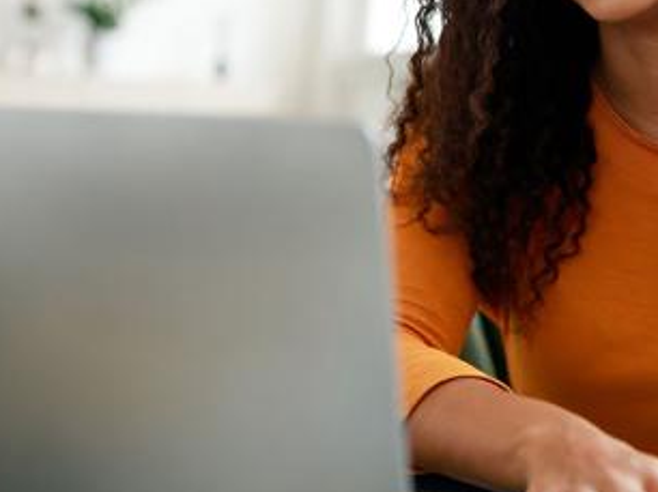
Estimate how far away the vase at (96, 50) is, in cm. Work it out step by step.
Endpoints: (103, 29), (88, 74)
Actual span ≈ 22.0 cm
Apparent span = √((103 − 88)² + (74 − 29)²) = 47 px
Focal length ≈ 1430 px
Depth = focal length × actual span ÷ apparent span = 1430 × 22.0 ÷ 47 = 669.4 cm
